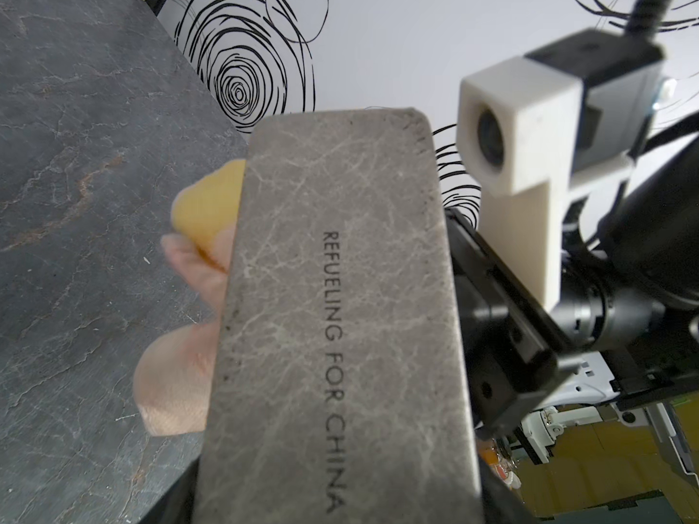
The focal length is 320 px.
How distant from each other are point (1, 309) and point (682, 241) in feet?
1.38

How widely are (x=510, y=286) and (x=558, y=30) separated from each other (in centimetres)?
53.9

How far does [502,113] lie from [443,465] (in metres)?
0.09

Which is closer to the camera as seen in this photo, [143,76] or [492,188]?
[492,188]

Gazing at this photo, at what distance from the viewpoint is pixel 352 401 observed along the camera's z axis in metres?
0.08

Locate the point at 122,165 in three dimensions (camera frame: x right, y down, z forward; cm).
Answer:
(-27.1, -10.8, 38.2)

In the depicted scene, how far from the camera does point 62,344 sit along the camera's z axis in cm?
25.3

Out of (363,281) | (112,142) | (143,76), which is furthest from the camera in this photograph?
(143,76)

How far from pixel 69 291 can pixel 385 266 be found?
313 mm

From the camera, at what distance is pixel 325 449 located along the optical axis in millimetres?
76

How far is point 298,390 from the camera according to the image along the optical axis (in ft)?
0.27

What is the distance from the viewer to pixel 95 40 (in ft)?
1.45

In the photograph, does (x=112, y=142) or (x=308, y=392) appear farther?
(x=112, y=142)

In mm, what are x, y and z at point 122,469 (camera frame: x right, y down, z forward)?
(-180, 154, 245)

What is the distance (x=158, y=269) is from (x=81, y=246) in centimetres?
7.0

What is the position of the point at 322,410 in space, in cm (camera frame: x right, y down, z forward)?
(-0.7, 3.5, 7.9)

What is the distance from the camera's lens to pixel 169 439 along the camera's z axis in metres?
0.28

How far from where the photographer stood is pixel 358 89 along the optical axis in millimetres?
601

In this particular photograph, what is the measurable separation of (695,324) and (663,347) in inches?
0.78

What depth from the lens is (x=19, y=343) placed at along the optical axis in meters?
0.23

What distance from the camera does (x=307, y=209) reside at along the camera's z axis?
0.350 ft

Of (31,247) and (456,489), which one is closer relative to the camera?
(456,489)

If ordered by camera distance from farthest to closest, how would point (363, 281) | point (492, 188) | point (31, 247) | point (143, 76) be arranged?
1. point (143, 76)
2. point (31, 247)
3. point (492, 188)
4. point (363, 281)
